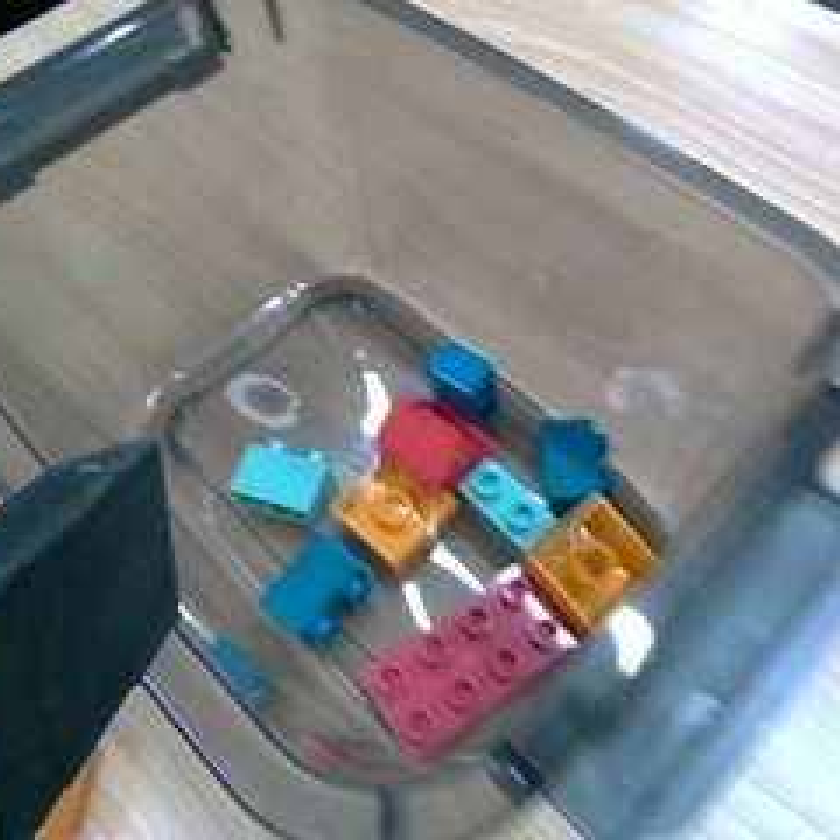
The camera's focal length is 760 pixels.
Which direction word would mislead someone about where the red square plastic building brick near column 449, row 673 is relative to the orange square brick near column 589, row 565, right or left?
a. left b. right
b.
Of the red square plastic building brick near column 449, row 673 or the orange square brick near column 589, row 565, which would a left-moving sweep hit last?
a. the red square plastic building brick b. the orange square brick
a.
